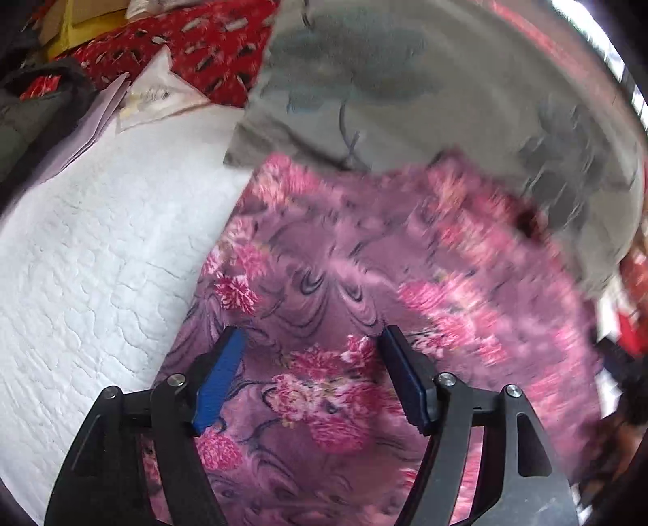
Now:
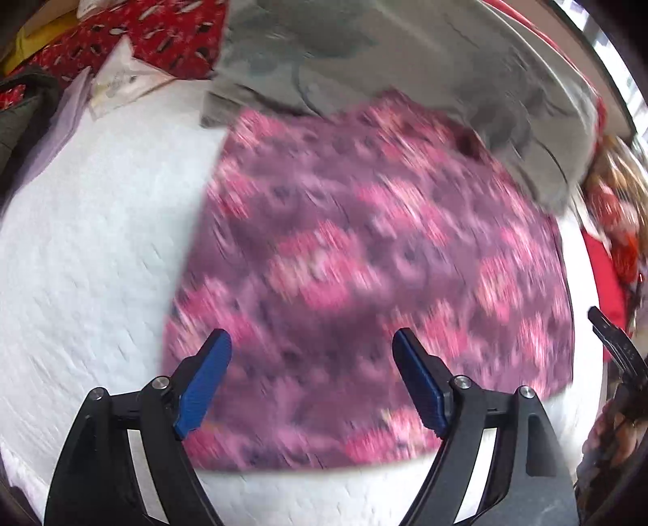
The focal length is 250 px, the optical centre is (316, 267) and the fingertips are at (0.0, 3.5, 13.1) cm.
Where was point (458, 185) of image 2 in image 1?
[517, 280]
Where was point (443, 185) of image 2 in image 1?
[502, 280]
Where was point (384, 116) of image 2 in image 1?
[442, 184]
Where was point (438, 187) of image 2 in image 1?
[497, 284]
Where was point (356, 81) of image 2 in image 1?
[413, 135]
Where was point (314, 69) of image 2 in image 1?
[364, 114]
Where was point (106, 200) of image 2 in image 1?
[101, 236]
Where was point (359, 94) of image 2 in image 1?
[416, 151]
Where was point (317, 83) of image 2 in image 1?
[367, 132]
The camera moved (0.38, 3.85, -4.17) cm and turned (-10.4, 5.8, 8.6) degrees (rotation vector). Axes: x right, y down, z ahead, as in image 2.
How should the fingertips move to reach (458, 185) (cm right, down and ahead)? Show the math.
Same point in image 1: (517, 280)
Lens distortion: too large to triangulate
Depth ≈ 19.2 cm
Right of the camera ≈ 13.0 cm
Down from the camera ≈ -7.4 cm
Offset = (right, down, depth) - fingertips = (13.0, -7.4, 19.2) - (0.0, 3.5, 13.1) = (13.0, -10.9, 6.1) cm
Between the fingers? no
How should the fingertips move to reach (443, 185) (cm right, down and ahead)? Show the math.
Same point in image 1: (502, 280)
Lens distortion: too large to triangulate
Depth ≈ 18.8 cm
Right of the camera ≈ 11.0 cm
Down from the camera ≈ -7.1 cm
Offset = (right, down, depth) - fingertips = (11.0, -7.1, 18.8) - (0.0, 3.5, 13.1) = (11.0, -10.6, 5.7) cm
Between the fingers? no
